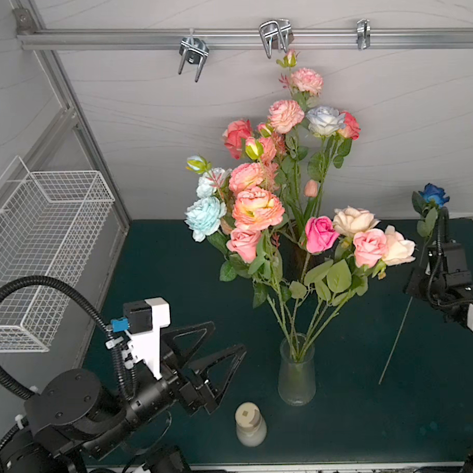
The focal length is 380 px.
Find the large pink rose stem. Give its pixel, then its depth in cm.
(238, 131), 83.2 cm
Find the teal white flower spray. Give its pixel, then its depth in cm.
(204, 217), 59.6 cm
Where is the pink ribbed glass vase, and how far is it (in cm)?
(289, 253), 67.8 cm
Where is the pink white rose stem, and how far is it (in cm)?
(370, 245), 59.1 cm
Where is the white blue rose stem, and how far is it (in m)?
(324, 121), 0.774 m
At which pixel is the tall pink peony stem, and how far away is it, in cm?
(286, 117), 76.0 cm
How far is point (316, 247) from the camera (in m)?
0.60
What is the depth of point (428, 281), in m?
0.79
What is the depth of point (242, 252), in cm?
60.4
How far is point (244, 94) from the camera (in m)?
0.95
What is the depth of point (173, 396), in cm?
50.6
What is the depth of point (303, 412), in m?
0.86
